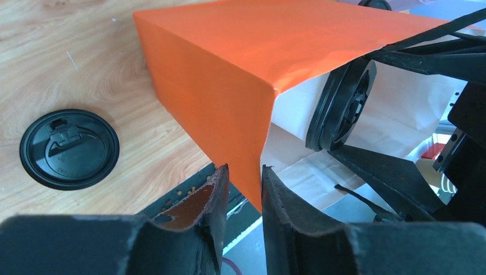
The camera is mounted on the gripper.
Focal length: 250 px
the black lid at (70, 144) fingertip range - 24 cm
